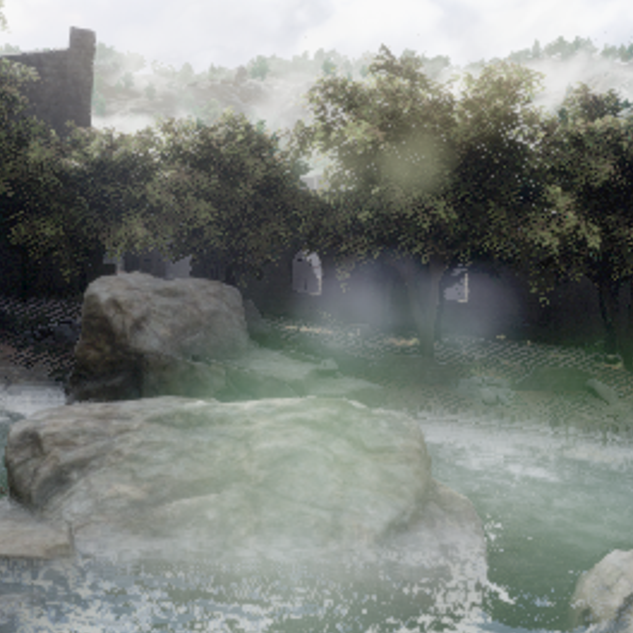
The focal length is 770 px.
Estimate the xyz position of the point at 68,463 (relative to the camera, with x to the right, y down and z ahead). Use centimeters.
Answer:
(-410, 239, 1379)

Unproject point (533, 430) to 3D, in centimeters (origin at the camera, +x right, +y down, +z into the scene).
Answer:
(724, 365, 2528)

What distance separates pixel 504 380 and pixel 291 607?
1708cm

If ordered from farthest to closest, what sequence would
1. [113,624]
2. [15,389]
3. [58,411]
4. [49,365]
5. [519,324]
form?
1. [519,324]
2. [49,365]
3. [15,389]
4. [58,411]
5. [113,624]

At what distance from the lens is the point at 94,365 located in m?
22.2

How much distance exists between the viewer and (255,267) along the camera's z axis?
32.4 m

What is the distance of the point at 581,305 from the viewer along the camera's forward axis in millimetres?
43302

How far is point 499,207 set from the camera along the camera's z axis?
27212mm

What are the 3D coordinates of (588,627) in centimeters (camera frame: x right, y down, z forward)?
(474, 527, 1351)

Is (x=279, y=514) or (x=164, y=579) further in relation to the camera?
(x=279, y=514)

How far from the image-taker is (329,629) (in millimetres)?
12954

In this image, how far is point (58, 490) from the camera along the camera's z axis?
13507 millimetres

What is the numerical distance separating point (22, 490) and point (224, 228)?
15713 millimetres

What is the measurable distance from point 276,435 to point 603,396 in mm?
17572

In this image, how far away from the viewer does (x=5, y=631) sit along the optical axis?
35.6 feet

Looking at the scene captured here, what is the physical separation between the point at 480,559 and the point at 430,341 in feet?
51.4

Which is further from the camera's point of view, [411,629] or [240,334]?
[240,334]

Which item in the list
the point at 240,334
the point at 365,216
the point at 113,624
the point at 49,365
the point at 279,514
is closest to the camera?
the point at 113,624

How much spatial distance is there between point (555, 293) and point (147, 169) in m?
24.7

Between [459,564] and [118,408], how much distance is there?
690cm

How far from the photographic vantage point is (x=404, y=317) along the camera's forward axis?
43.2m

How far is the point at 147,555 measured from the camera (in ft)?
42.3

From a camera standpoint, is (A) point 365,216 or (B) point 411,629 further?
(A) point 365,216
